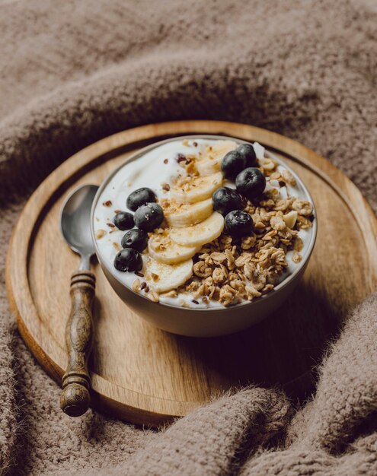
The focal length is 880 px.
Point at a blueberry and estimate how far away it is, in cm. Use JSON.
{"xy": [250, 182], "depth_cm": 51.0}
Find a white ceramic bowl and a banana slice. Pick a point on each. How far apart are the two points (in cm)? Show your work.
White ceramic bowl: at (209, 315), depth ≈ 48.9 cm
Banana slice: at (199, 232), depth ≈ 50.3 cm
Difference across the image ≈ 4.6 cm
Depth difference = 50.3 − 48.9 = 1.4 cm
Total distance = √(difference across the image² + depth difference²) = √(4.6² + 1.4²) = 4.8 cm
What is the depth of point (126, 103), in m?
0.639
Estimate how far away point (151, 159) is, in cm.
54.6
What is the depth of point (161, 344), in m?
0.548
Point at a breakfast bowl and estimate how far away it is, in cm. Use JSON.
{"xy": [203, 233], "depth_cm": 50.1}
